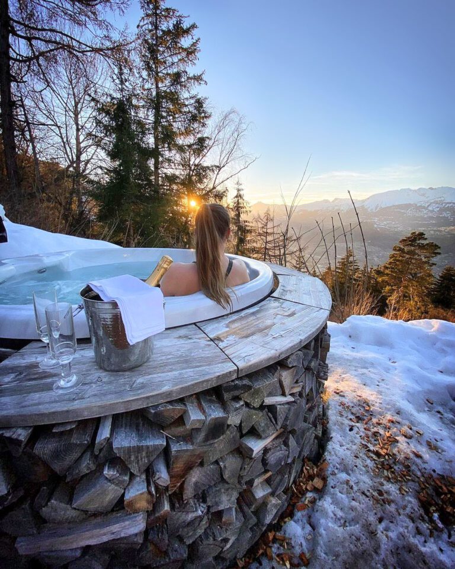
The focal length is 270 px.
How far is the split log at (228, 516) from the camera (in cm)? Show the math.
Edge pixels: (229, 507), (228, 525)
Physical size ≈ 6.4 cm
Size in the image = √((229 - 228)² + (525 - 507)²) = 18 px
Distance from the camera = focal length · physical size / size in the image = 270 · 6.4 / 18 = 96.0 cm
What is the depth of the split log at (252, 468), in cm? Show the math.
Edge pixels: (261, 453), (240, 483)
Physical size ≈ 13.6 cm
Size in the image = √((261 - 240)² + (483 - 453)²) = 37 px
Distance from the camera = focal length · physical size / size in the image = 270 · 13.6 / 37 = 99.2 cm
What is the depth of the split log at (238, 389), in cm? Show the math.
Edge pixels: (220, 394), (251, 383)
Physical size ≈ 11.2 cm
Size in the image = √((251 - 220)² + (394 - 383)²) = 33 px
Distance from the camera = focal length · physical size / size in the image = 270 · 11.2 / 33 = 91.6 cm
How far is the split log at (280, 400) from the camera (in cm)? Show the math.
Edge pixels: (263, 401), (294, 399)
Physical size ≈ 12.0 cm
Size in the image = √((294 - 263)² + (401 - 399)²) = 31 px
Distance from the camera = focal length · physical size / size in the image = 270 · 12.0 / 31 = 104.5 cm
